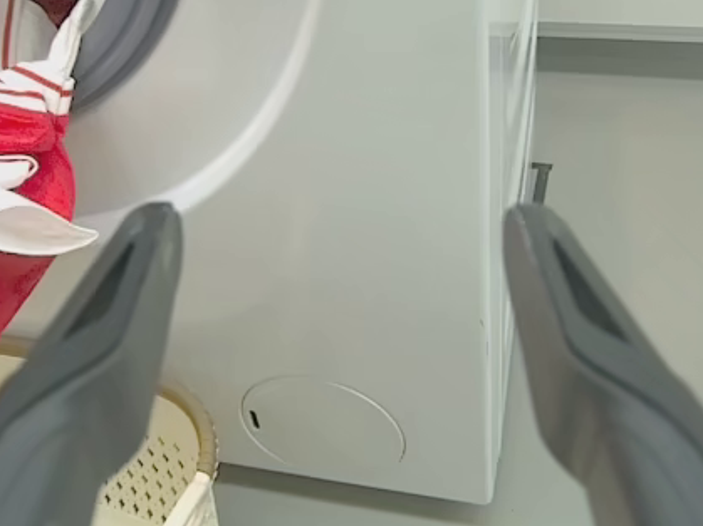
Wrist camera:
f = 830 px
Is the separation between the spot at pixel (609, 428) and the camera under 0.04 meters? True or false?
False.

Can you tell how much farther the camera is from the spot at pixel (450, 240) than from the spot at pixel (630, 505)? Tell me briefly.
Estimated 0.274 meters.

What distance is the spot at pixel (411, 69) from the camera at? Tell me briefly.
I'd say 0.298 meters.

